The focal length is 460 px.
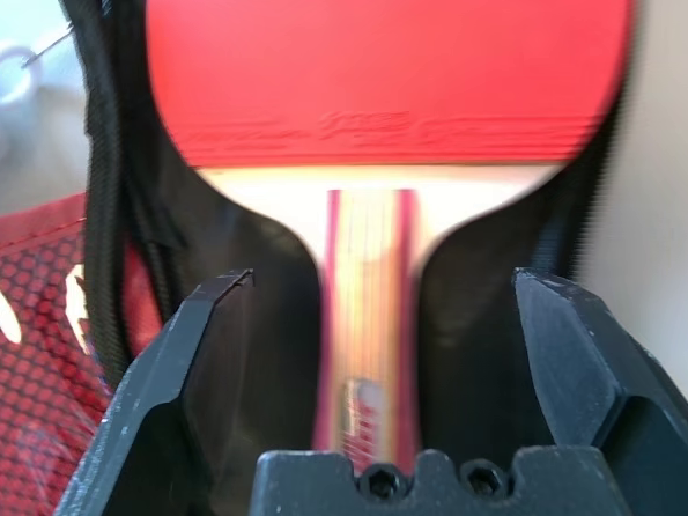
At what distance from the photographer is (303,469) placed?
0.197 feet

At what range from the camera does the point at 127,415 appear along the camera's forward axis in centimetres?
7.1

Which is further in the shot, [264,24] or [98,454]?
[264,24]

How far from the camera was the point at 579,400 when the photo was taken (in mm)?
87

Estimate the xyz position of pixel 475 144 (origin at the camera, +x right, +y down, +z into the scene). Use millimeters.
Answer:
(34, -29, 117)

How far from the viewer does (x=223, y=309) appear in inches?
3.91

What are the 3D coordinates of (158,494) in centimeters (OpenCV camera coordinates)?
(-2.9, 3.8, 7.2)

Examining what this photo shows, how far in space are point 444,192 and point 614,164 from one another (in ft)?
0.17

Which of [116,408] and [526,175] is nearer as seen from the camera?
[116,408]

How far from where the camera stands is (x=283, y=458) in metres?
0.06

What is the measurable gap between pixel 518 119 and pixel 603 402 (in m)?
0.07

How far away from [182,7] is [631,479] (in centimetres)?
17.2

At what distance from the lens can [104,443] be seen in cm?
6.7

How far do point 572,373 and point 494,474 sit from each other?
40 mm

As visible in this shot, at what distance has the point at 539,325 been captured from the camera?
10.6 centimetres

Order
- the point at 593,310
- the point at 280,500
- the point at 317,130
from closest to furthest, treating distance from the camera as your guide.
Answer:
1. the point at 280,500
2. the point at 593,310
3. the point at 317,130

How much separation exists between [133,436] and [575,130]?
11.7 centimetres

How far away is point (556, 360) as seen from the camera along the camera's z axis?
0.10 m

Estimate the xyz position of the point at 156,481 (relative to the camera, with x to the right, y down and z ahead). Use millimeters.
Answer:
(-30, 36, 72)

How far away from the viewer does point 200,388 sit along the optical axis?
8.3 cm

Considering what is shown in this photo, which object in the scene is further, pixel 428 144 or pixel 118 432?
pixel 428 144

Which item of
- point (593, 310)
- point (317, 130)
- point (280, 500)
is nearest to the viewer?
point (280, 500)

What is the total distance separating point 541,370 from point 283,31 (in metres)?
0.12
